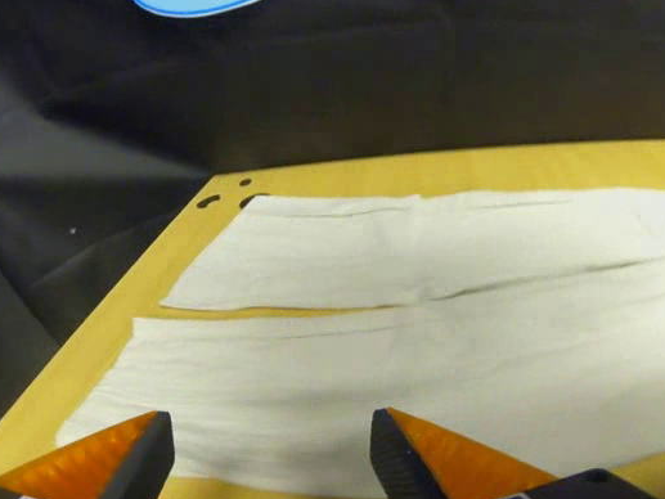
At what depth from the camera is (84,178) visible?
0.703 m

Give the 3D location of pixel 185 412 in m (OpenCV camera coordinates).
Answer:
(-0.119, 0.160, 0.310)

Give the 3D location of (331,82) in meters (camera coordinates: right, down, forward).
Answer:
(0.005, -0.286, 0.581)

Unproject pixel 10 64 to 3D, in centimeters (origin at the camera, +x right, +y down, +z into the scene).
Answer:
(-58.4, -39.3, 51.8)

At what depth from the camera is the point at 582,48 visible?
0.465 metres

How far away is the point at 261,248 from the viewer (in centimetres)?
52.6

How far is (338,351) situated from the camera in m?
0.350

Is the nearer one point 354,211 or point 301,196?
point 354,211

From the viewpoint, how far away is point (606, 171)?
1.740 ft

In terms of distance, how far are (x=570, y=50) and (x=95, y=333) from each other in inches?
30.94

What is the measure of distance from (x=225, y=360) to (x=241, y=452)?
0.110 meters

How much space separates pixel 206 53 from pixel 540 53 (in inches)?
19.94

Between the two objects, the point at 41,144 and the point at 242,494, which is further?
the point at 41,144

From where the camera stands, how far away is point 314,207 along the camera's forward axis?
1.931 ft

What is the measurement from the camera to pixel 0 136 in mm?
573

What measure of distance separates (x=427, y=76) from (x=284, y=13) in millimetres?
231

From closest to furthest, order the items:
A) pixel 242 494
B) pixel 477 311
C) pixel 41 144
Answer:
1. pixel 242 494
2. pixel 477 311
3. pixel 41 144

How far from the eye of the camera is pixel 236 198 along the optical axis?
2.317 ft

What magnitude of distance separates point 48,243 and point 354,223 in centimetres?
63.3

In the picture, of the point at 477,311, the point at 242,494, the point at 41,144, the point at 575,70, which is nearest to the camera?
the point at 242,494

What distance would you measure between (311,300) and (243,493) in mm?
230

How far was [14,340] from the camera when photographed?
2.117ft

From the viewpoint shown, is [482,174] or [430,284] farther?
[482,174]
